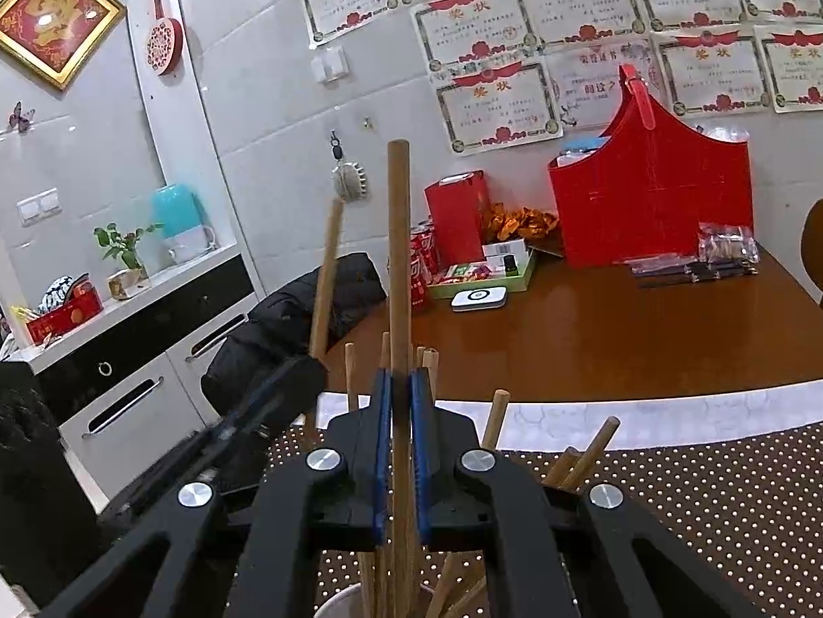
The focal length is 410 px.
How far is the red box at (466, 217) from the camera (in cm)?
91.9
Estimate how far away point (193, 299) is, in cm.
122.1
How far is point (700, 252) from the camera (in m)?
0.602
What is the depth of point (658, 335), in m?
0.476
